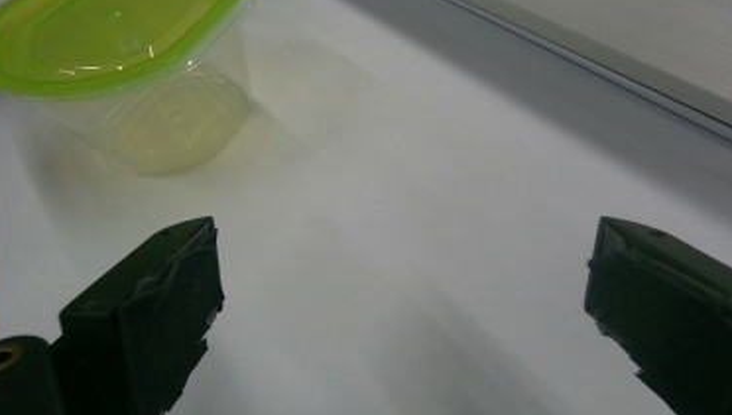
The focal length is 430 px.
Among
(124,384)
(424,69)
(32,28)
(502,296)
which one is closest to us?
(124,384)

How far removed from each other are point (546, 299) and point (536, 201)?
42mm

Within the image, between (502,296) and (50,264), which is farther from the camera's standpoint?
(50,264)

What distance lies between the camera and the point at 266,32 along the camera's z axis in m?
0.26

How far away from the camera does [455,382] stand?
5.27 inches

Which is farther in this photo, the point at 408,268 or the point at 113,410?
the point at 408,268

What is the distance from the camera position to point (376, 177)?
0.18m

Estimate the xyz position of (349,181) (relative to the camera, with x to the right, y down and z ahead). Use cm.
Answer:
(-0.7, -1.1, 18.4)

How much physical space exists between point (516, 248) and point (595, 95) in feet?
0.31

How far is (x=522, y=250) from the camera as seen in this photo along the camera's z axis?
0.16 metres

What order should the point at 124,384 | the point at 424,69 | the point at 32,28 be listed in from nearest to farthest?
1. the point at 124,384
2. the point at 32,28
3. the point at 424,69

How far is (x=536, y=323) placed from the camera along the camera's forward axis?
14.2cm

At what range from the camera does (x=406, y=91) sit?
0.21 metres

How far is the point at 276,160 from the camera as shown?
19.6 cm

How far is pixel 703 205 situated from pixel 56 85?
9.21 inches

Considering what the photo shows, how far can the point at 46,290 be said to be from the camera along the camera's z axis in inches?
6.64

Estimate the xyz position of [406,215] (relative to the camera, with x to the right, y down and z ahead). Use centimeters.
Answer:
(1.6, 0.3, 17.2)

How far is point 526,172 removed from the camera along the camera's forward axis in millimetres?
178

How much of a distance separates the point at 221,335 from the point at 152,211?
0.230 ft

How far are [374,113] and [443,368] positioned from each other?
0.12 meters

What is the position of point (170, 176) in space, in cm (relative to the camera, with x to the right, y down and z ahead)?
(-9.0, -1.5, 19.7)

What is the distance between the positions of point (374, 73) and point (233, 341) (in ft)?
0.49

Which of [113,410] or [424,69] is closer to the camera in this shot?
[113,410]
